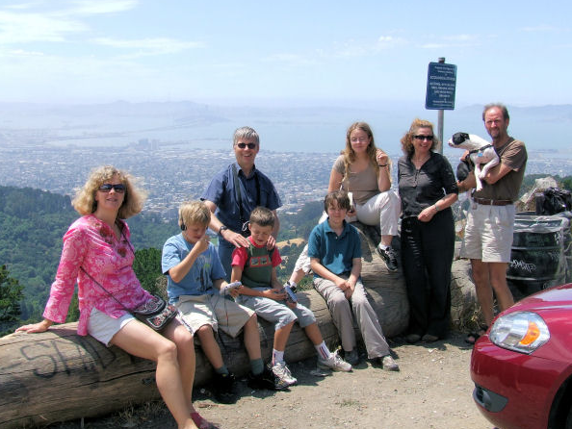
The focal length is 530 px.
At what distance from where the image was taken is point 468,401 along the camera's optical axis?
13.3 feet

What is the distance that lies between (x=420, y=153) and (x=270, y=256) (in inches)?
71.1

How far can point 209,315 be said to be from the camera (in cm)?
410

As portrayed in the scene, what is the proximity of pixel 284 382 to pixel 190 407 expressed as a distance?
3.16ft

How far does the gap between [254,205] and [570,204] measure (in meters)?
4.29

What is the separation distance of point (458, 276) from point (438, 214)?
1.23m

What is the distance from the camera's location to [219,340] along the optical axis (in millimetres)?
4269

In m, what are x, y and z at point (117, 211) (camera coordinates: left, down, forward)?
(1.20, -0.02, 3.77)

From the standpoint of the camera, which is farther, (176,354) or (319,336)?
(319,336)

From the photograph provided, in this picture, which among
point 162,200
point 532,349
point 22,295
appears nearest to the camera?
point 532,349

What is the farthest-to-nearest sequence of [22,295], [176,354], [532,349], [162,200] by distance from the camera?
[162,200] > [22,295] > [176,354] > [532,349]

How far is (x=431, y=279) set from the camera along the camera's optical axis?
539 centimetres

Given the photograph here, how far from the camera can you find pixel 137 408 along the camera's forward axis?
379cm

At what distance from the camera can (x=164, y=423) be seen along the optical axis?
3.65 m

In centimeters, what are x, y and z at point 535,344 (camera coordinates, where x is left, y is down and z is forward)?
(-131, 68, 282)

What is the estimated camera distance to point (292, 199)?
45903mm

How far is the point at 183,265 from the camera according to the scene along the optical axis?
3.91 meters

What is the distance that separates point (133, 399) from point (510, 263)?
440cm

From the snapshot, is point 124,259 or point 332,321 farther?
point 332,321

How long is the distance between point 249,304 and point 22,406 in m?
1.82

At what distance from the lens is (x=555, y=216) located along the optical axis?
6160 millimetres

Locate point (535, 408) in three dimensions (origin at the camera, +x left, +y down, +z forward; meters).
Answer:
(-1.27, 0.98, 2.73)

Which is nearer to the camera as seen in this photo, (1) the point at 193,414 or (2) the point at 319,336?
(1) the point at 193,414
